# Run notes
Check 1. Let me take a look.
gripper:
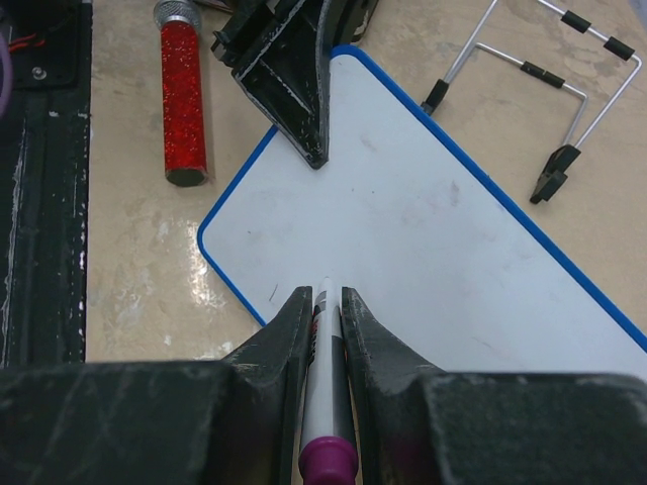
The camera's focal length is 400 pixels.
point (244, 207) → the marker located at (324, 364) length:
23.1 cm
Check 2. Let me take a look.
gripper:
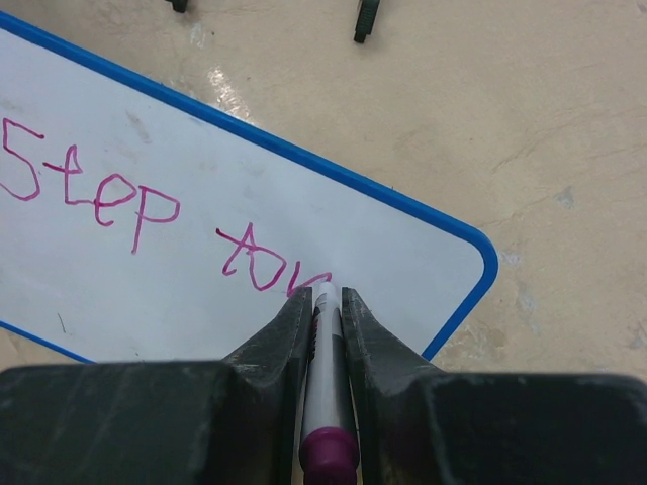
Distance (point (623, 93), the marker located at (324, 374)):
37.0 cm
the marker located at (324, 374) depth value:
9.8 cm
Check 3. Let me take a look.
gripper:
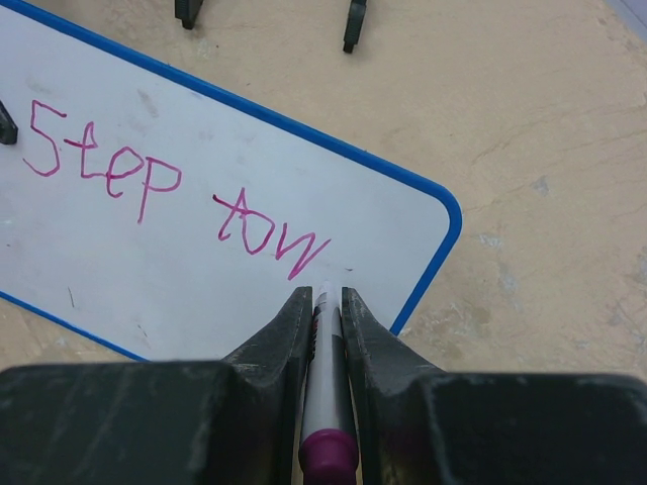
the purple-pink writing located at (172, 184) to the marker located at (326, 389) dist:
17.4 cm
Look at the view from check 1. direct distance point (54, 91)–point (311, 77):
34.6 cm
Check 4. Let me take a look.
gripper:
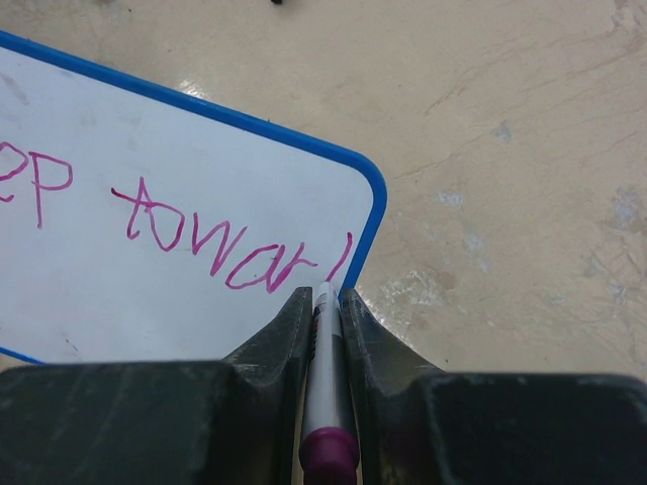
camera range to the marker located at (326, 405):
8.5 cm
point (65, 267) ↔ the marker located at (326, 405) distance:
21.5 cm
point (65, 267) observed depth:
23.2 cm
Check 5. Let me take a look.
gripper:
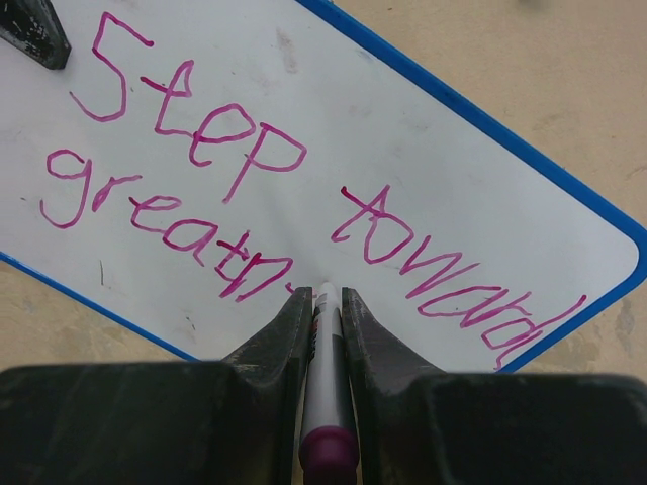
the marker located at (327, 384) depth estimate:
8.7 cm
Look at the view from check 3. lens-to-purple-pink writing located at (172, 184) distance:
22.4 cm
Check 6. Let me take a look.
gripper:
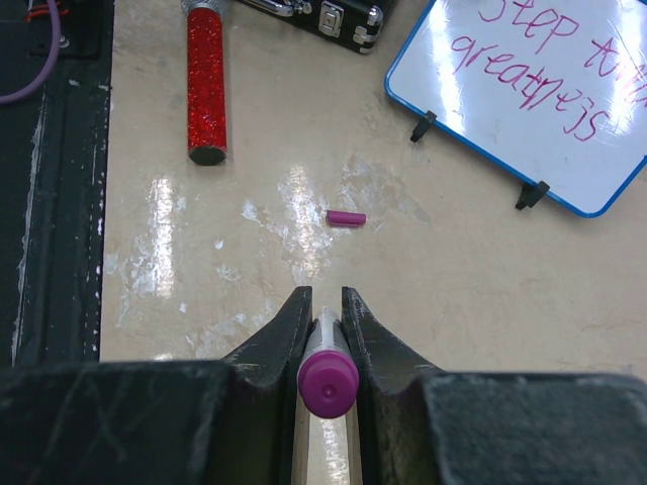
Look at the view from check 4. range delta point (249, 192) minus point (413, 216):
-11.0 cm
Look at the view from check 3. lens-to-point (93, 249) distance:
25.8 cm
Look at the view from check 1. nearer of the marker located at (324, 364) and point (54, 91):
the marker located at (324, 364)
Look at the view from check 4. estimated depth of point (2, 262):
23.7 cm
